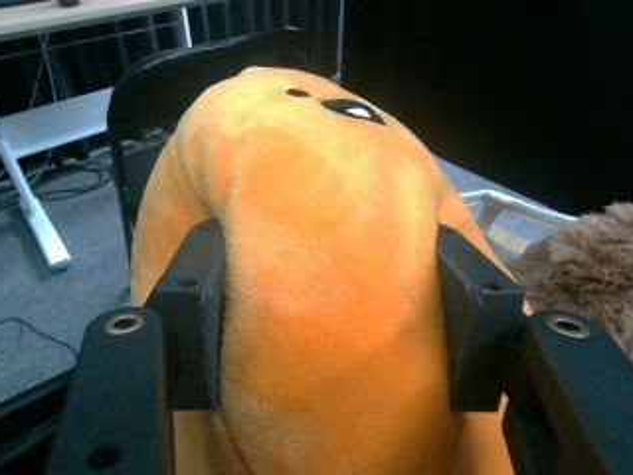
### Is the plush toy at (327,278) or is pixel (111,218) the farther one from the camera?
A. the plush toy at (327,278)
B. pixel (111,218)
B

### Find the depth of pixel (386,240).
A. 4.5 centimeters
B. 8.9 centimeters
B

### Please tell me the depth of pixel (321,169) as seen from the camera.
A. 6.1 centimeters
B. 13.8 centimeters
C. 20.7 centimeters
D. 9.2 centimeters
D

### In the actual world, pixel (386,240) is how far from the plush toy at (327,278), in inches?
0.6 inches

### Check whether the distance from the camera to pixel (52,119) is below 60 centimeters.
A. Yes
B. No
B

